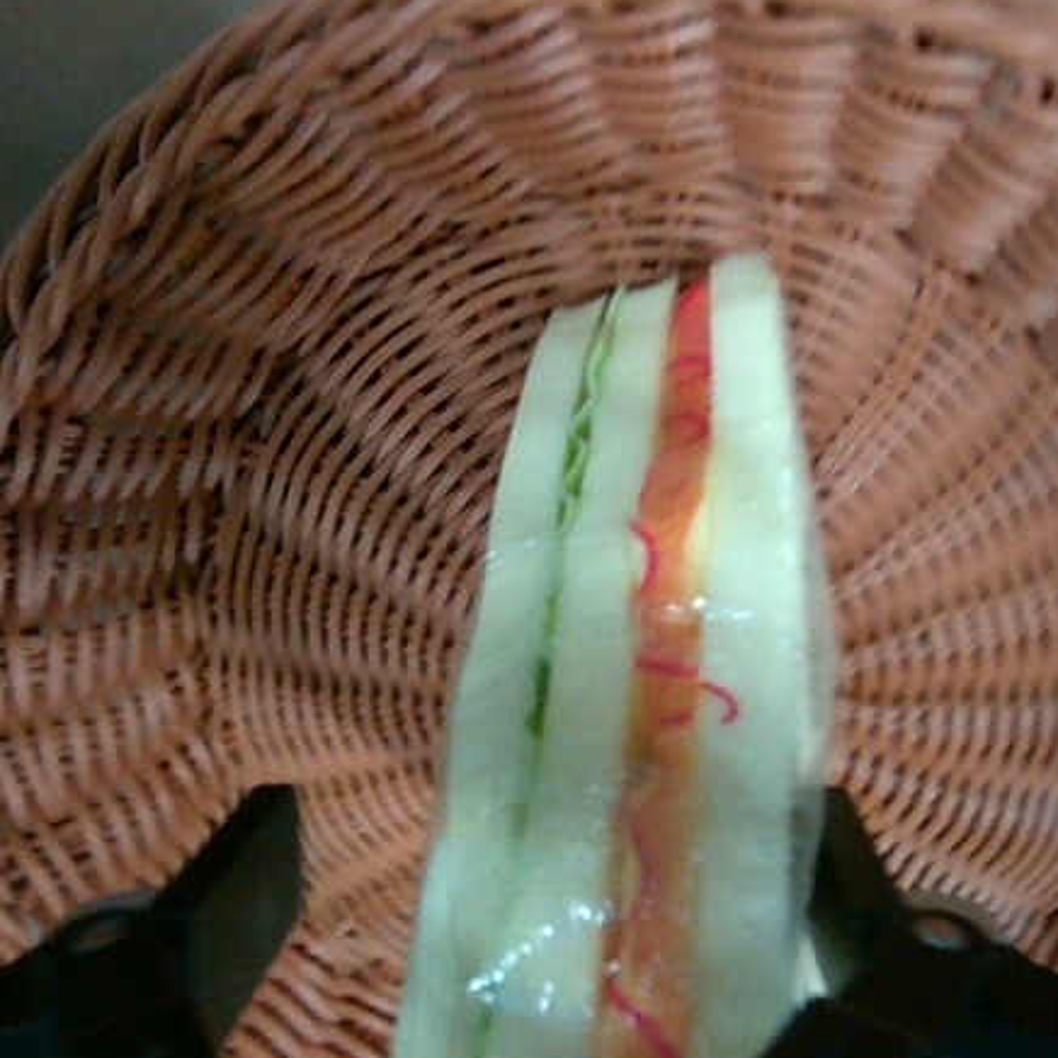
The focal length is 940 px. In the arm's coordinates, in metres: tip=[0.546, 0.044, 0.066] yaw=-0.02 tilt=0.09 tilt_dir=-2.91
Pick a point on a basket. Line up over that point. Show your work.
Basket: at (163, 469)
Where the gripper would land: (557, 806)
Gap right in the picture: about -0.090 m
Gap up in the picture: about 0.053 m
Picture right, in the arm's axes = (cos(yaw), sin(yaw)) = (cos(-0.02), sin(-0.02)) = (1.000, -0.020)
Picture up, in the arm's axes = (-sin(yaw), cos(yaw)) = (0.020, 1.000)
Move = gap right * picture right + gap up * picture up = -0.090 * (1.000, -0.020) + 0.053 * (0.020, 1.000) = (-0.089, 0.055) m
Target = tip + move = (0.546, 0.044) + (-0.089, 0.055) = (0.457, 0.099) m
Distance to move = sqrt((-0.089)^2 + 0.055^2) = 0.105 m
Lined up already (within 0.02 m)? 0.105 >= 0.02, so no
